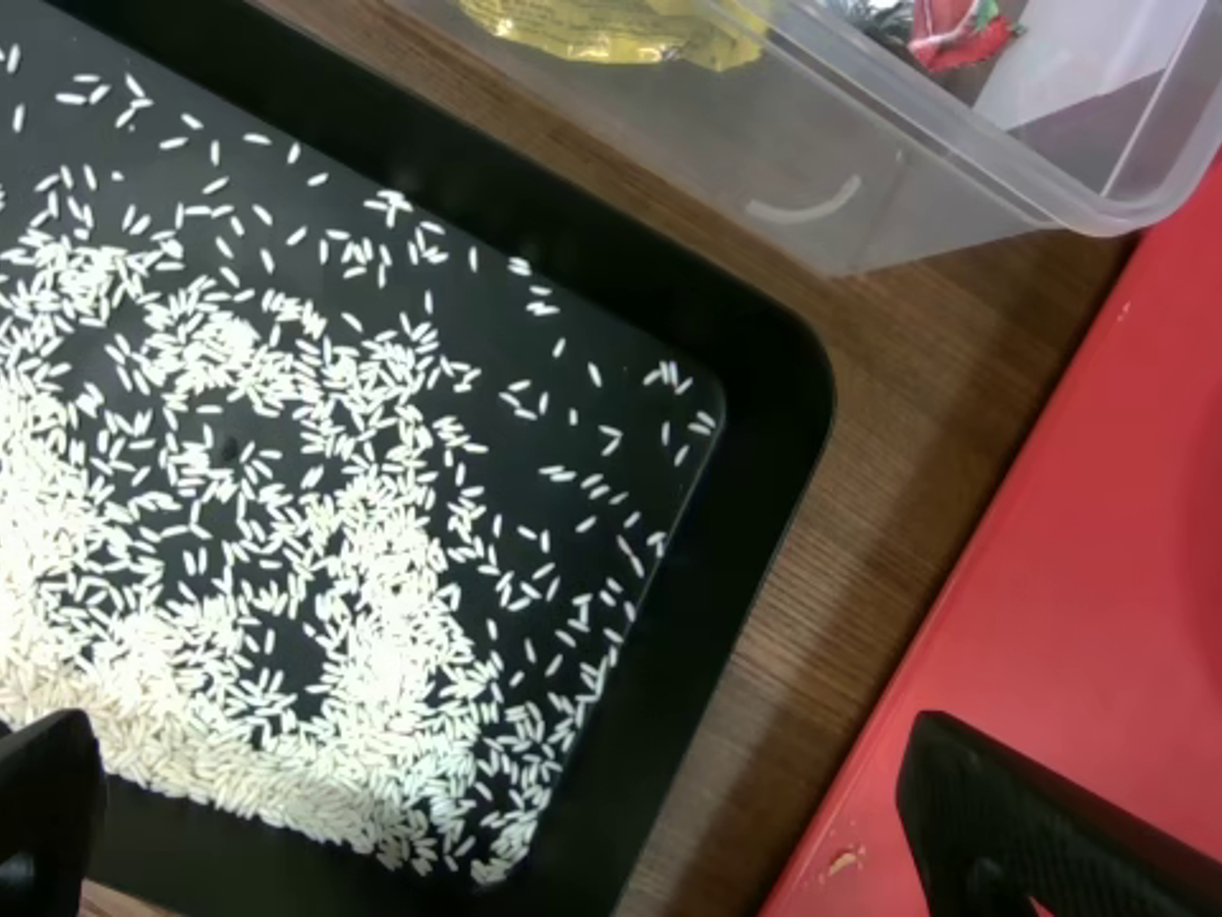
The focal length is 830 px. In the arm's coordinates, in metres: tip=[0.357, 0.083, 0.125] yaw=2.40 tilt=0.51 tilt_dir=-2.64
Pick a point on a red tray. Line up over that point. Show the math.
Red tray: pixel (1085, 645)
Spot straight below the gripper: (416, 598)
Error right in the picture ≈ 0.218 m
Error up in the picture ≈ -0.020 m
Picture right, in the arm's axes = (cos(yaw), sin(yaw)) = (cos(2.40), sin(2.40)) = (-0.737, 0.675)
Picture up, in the arm's axes = (-sin(yaw), cos(yaw)) = (-0.675, -0.737)
Move = error right · picture right + error up · picture up = 0.218 · (-0.737, 0.675) + (-0.020) · (-0.675, -0.737) = (-0.147, 0.162) m
New position = tip + move = (0.357, 0.083) + (-0.147, 0.162) = (0.210, 0.245) m
Length of the move = √((-0.147)² + 0.162²) = 0.219 m
Lined up before the move (within 0.02 m)? 0.219 ≥ 0.02, so no
